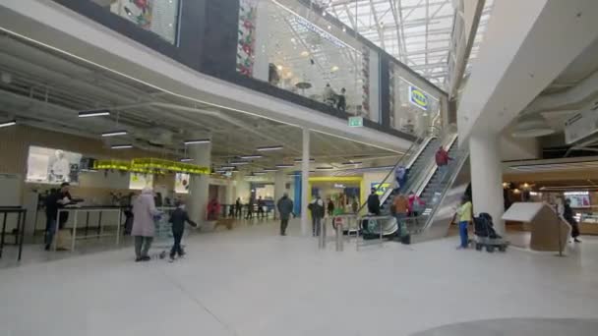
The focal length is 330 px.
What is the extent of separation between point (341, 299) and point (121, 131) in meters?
10.8

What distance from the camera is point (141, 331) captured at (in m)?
3.21

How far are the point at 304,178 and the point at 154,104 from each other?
5548 mm

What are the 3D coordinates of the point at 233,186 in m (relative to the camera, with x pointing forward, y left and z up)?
(29.19, 5.76, -1.60)

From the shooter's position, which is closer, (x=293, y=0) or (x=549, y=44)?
(x=549, y=44)

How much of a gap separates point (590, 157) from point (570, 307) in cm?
1406

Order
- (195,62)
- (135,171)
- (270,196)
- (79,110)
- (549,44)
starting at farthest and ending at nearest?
1. (270,196)
2. (135,171)
3. (79,110)
4. (195,62)
5. (549,44)

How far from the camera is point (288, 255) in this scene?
7.69 meters

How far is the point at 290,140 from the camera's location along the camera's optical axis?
16125 millimetres

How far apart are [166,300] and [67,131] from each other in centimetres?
1222

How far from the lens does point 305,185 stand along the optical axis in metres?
12.2

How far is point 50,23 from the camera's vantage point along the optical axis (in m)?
5.25

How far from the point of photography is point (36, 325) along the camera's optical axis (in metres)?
3.33

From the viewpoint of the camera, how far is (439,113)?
74.6 ft

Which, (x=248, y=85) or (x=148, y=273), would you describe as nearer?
(x=148, y=273)

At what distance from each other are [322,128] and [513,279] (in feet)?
27.2

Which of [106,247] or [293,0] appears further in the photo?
[293,0]

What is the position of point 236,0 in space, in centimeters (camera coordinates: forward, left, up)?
(975, 184, 493)

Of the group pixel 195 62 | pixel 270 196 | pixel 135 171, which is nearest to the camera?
pixel 195 62

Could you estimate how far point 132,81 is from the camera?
8.33 m

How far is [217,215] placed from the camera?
14008 millimetres

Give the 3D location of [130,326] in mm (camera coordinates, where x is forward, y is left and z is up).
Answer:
(3328, 1694, -1595)

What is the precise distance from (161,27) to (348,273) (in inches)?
263
